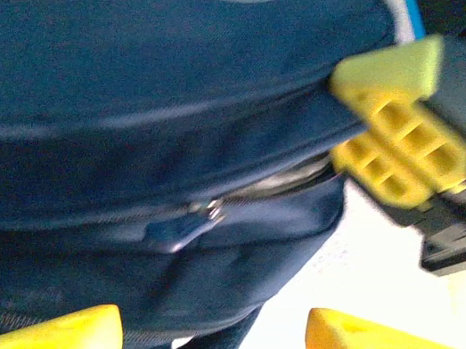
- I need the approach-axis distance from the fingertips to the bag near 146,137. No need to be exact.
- Close to 5 centimetres.
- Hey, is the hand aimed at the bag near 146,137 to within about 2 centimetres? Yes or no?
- no
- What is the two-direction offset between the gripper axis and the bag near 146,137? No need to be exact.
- The gripper should go 2 centimetres to the left and 4 centimetres up.
